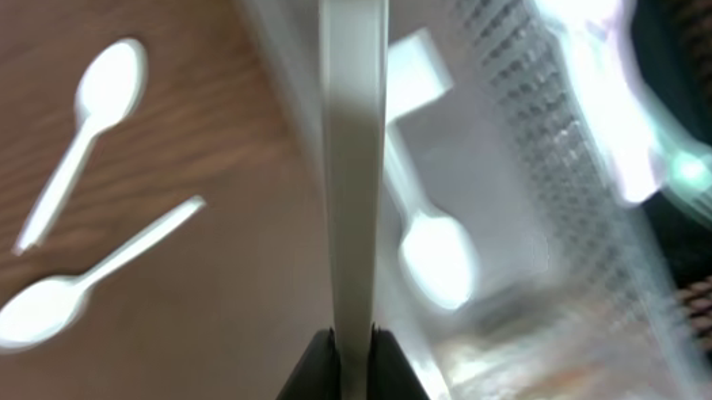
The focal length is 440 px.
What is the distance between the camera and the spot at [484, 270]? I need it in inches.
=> 12.2 in
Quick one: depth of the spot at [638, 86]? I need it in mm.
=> 285 mm
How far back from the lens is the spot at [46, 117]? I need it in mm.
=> 309 mm
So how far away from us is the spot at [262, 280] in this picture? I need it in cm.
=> 31.4 cm
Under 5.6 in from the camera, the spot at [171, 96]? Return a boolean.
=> false
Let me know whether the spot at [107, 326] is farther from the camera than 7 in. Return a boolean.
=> true
